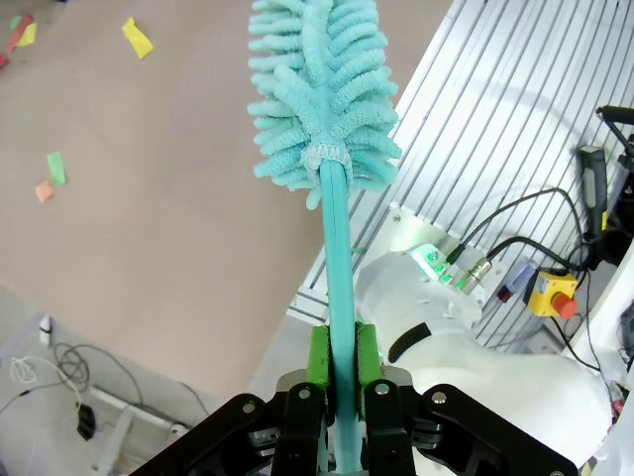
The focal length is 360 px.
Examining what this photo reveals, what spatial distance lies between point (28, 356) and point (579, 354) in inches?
93.77

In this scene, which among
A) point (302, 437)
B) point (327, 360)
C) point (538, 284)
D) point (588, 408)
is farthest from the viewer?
point (538, 284)

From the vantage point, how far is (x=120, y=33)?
0.287 meters

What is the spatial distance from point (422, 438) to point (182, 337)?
38.6cm

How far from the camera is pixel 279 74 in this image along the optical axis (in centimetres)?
13.4

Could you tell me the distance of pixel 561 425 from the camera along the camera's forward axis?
0.620 ft

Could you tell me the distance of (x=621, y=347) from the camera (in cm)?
51.9

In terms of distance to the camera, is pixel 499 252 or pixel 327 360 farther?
pixel 499 252

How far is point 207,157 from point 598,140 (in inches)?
25.03

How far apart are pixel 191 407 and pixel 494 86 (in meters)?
1.795

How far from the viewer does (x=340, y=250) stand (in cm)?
13.2

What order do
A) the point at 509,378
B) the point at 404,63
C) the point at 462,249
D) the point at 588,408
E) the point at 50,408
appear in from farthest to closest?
the point at 50,408, the point at 462,249, the point at 404,63, the point at 509,378, the point at 588,408

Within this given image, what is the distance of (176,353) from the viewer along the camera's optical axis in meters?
0.427

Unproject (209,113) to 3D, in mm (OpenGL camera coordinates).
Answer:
(-110, 129, -328)

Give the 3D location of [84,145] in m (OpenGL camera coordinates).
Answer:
(-0.260, 0.109, -0.326)

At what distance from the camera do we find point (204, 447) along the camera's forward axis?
0.083 metres

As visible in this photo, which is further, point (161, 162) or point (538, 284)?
point (538, 284)

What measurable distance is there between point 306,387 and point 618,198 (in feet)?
2.403

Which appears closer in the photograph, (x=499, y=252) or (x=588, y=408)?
(x=588, y=408)

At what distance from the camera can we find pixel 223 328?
415 millimetres

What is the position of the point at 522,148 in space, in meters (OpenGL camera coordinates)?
(0.317, 0.151, -0.492)

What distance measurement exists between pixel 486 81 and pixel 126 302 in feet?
1.911

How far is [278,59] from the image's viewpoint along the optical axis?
0.457ft
